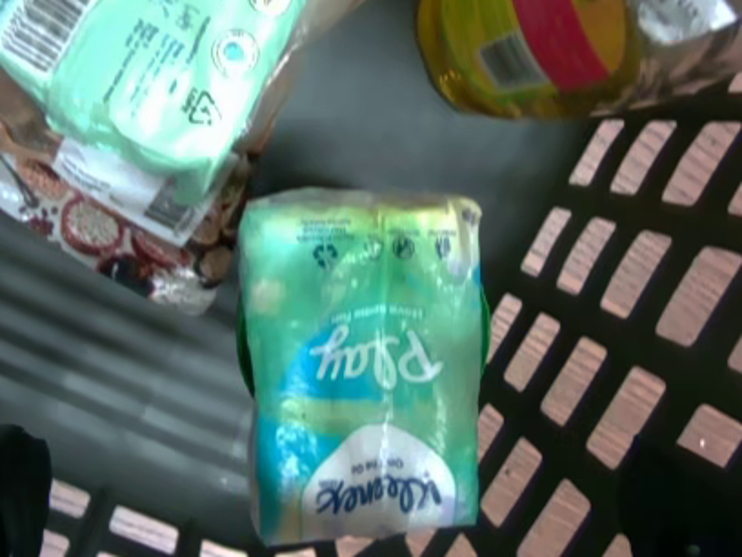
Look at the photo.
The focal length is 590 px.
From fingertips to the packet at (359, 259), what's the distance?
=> 4.0 centimetres
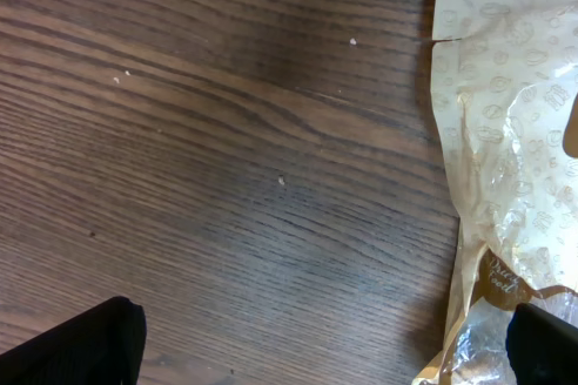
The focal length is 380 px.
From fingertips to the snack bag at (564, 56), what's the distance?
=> 10.2 centimetres
